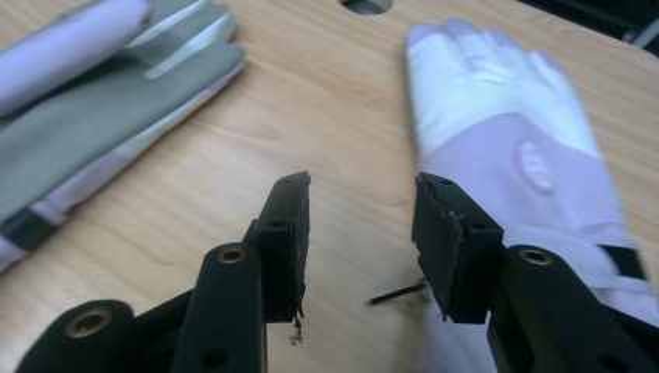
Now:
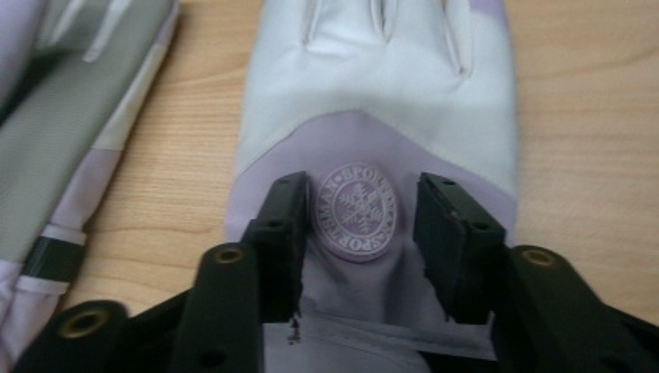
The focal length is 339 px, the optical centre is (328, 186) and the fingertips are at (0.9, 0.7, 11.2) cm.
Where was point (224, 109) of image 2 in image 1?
[233, 166]
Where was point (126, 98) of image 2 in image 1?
[162, 121]
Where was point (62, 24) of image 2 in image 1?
[144, 34]
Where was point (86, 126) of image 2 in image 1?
[117, 131]
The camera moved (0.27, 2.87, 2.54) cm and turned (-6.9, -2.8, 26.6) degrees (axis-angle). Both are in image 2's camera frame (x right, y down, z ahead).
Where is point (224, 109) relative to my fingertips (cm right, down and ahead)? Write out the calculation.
Match in image 1: (233, 166)
Lens distortion: small
Without the rotation = (233, 166) rotated by (6.9, 2.8, -26.6) degrees = (241, 167)
Shift in y = 167 - 109 = 58 px
Pixels from centre = 167 - 186 = -19 px
Depth = (focal length · move down - pixels from centre · move ahead) / shift = (339 · 2.87 - (-19) · 2.54) / 58 = (972.93 - (-48.26)) / 58 = 1021.19 / 58 = 17.6 cm
Right of the camera = (x - centre x) · depth / focal length = (224 - 328) · 17.6 / 339 = -5.4 cm
Down from the camera = (y - centre y) · depth / focal length = (109 - 186) · 17.6 / 339 = -4.0 cm
Offset = (right, down, depth) - fingertips = (-5.4, -4.0, 17.6) - (0.9, 0.7, 11.2) = (-6.3, -4.7, 6.4) cm
Is that point where the fingertips would close? no
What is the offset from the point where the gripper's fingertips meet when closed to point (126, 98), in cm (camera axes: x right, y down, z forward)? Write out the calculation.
Match in image 1: (162, 121)
Lens distortion: small
Without the rotation = (162, 121) rotated by (6.9, 2.8, -26.6) degrees = (159, 159)
Shift in y = 159 - 98 = 61 px
Pixels from centre = 159 - 186 = -27 px
Depth = (focal length · move down - pixels from centre · move ahead) / shift = (339 · 2.87 - (-27) · 2.54) / 61 = (972.93 - (-68.58)) / 61 = 1041.51 / 61 = 17.1 cm
Right of the camera = (x - centre x) · depth / focal length = (126 - 328) · 17.1 / 339 = -10.2 cm
Down from the camera = (y - centre y) · depth / focal length = (98 - 186) · 17.1 / 339 = -4.4 cm
Offset = (right, down, depth) - fingertips = (-10.2, -4.4, 17.1) - (0.9, 0.7, 11.2) = (-11.1, -5.1, 5.9) cm
Is that point where the fingertips would close? no
